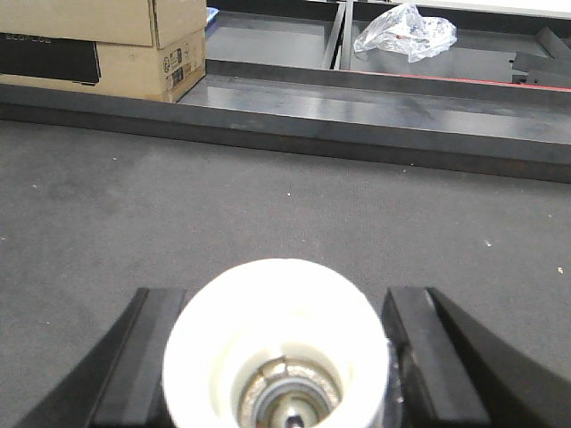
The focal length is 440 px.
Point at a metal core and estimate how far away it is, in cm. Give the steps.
Position in the image: (278, 373)
Opposite edges: (242, 392), (338, 392)
Span in the image = 338 - 242 = 96 px
Real span: about 2.2 cm
Depth = focal length * real span / span in the image = 440 * 2.2 / 96 = 10.1 cm
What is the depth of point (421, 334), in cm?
9.4
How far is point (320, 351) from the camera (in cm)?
10.8
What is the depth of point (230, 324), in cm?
10.7
